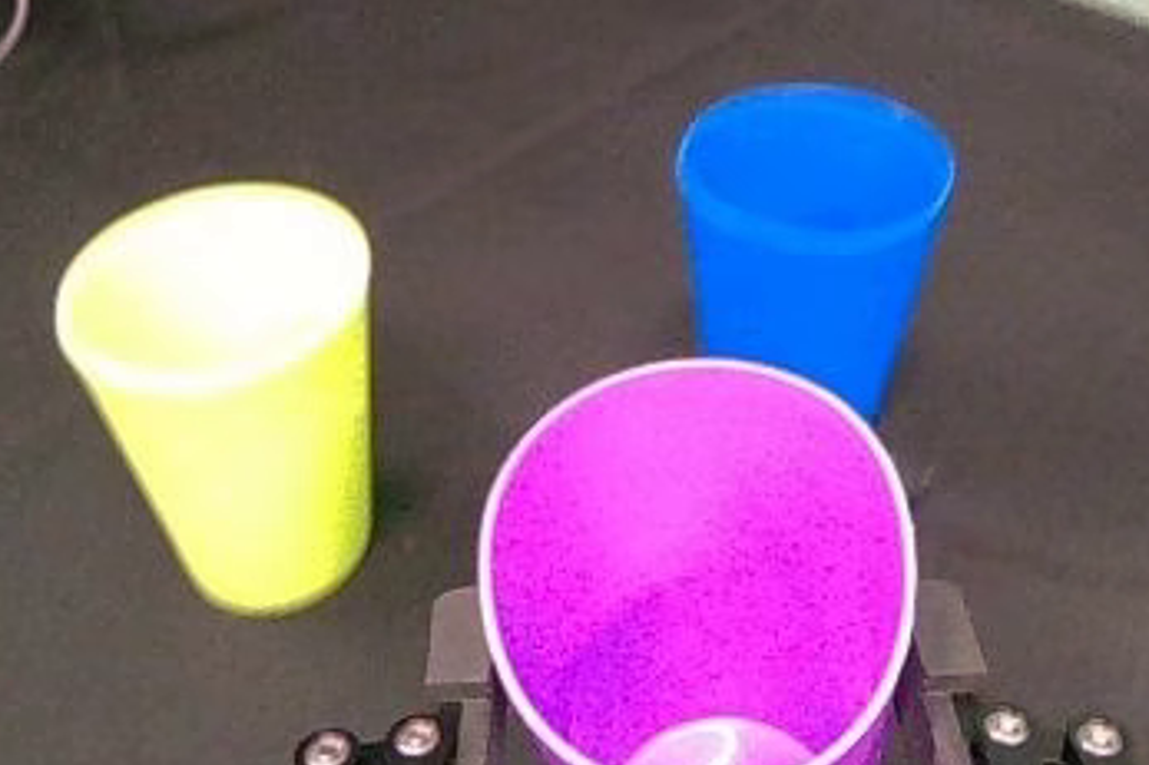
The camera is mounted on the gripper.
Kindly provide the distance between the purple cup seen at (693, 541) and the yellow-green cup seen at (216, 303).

149 millimetres

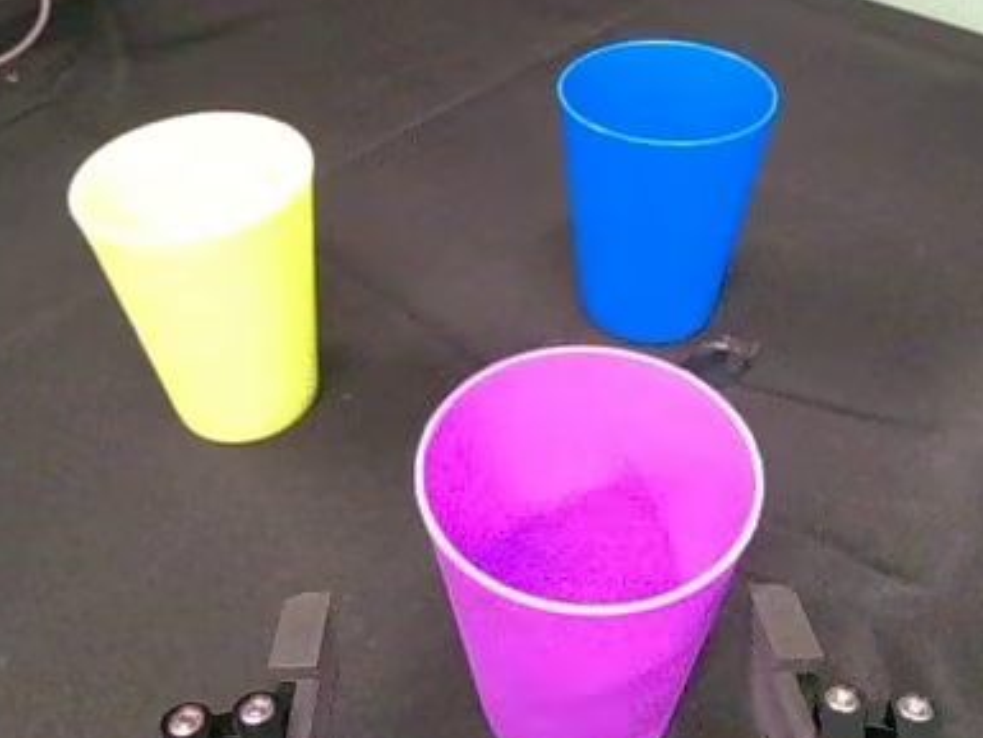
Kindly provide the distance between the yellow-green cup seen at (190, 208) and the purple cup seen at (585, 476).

143 millimetres

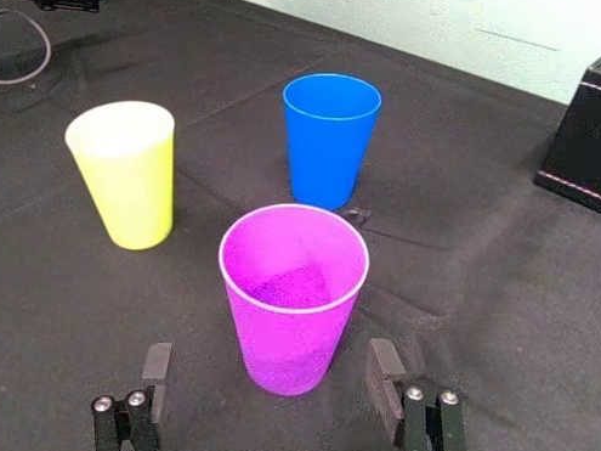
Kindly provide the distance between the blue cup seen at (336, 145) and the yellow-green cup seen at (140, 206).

129 millimetres

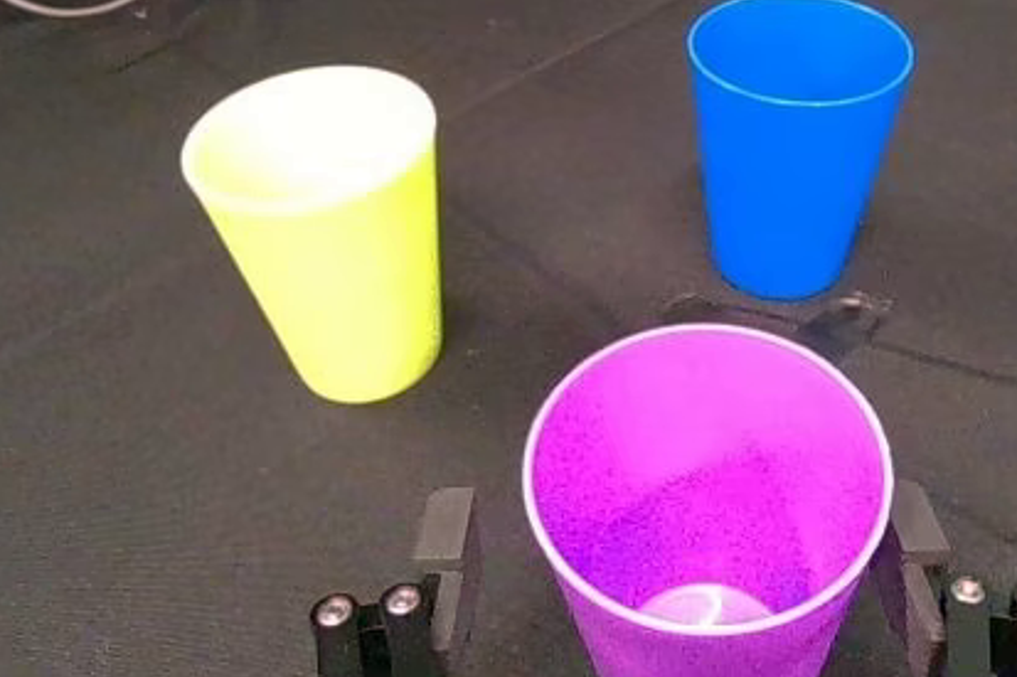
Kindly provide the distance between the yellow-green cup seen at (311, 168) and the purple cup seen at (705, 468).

142 millimetres

